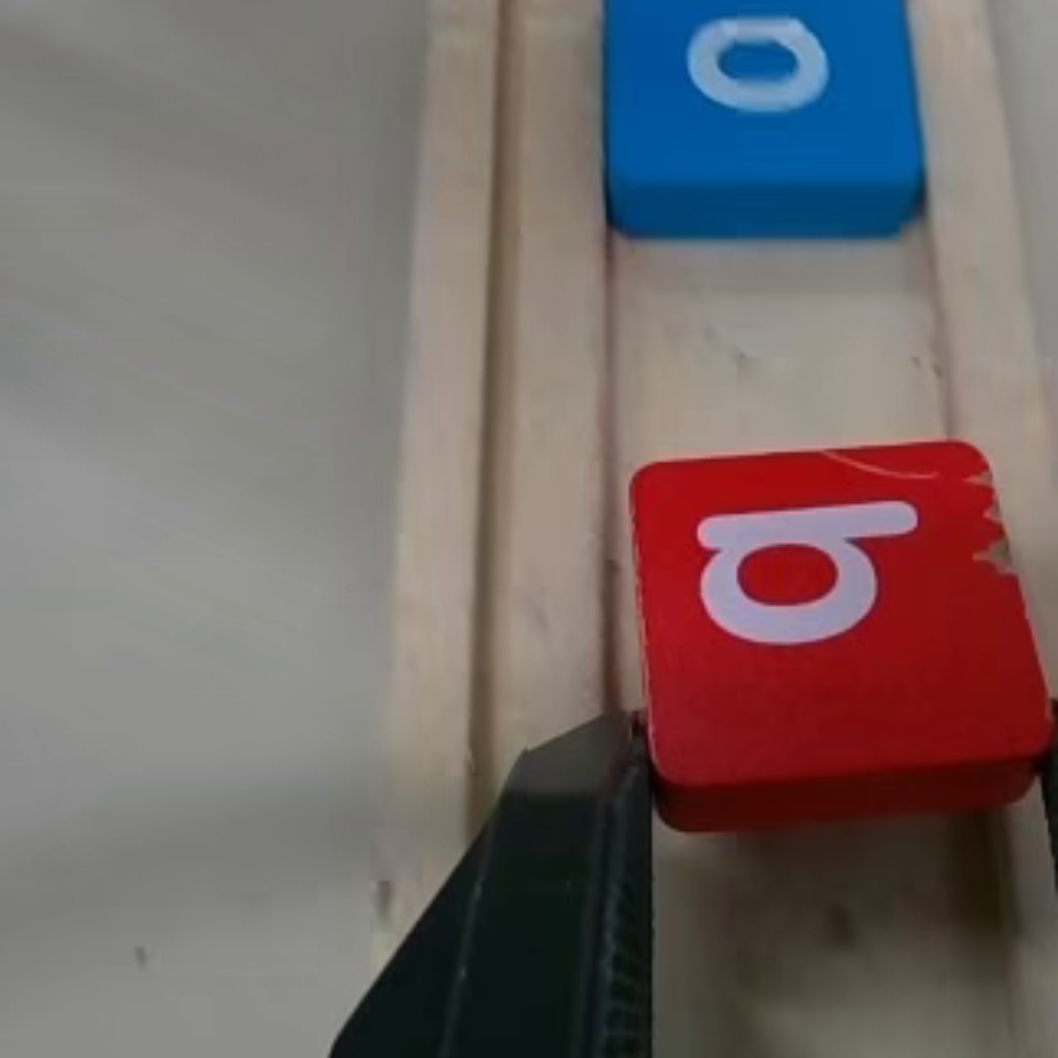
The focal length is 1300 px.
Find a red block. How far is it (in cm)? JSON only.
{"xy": [843, 669], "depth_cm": 9.6}
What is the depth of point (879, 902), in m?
0.112
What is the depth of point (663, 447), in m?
0.127
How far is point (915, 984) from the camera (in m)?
0.110
